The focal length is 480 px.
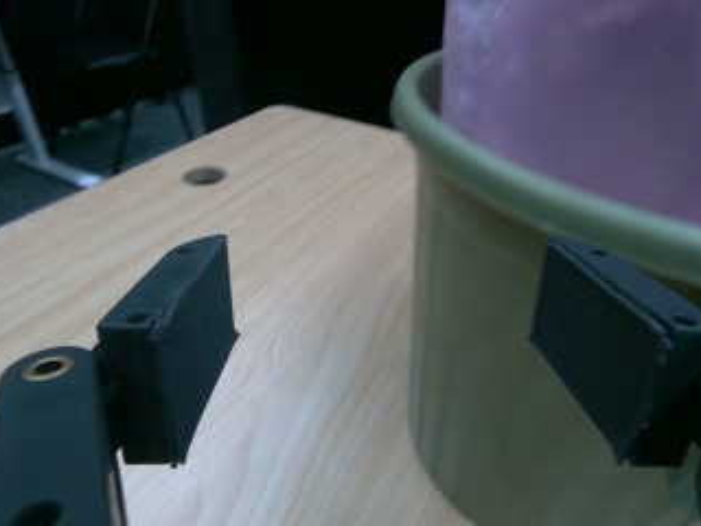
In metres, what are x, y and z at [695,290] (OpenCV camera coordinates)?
(0.082, 0.007, 0.113)

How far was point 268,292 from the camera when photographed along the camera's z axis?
1.251 ft

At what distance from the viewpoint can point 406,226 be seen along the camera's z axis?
473 millimetres

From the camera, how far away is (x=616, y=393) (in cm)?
7.9

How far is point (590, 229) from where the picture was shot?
0.104 metres

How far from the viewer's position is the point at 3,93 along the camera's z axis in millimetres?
1711

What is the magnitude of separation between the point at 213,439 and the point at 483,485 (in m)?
0.151

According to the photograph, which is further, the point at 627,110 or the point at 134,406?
the point at 627,110

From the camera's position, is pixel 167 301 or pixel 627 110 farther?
pixel 627 110

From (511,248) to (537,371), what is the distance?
4.9 centimetres

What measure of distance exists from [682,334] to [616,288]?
1.4 cm

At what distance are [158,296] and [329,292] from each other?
308mm

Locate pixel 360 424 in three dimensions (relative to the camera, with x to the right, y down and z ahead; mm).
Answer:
(6, 98, 288)

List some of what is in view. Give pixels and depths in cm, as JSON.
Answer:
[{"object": "bag", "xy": [627, 99], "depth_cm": 13.7}, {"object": "bin wall", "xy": [496, 384], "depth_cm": 18.3}]

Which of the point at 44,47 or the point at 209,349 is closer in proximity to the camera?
the point at 209,349

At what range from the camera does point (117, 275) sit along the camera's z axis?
0.392m

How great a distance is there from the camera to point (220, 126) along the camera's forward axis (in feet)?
5.124

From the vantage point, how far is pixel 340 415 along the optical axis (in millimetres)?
292
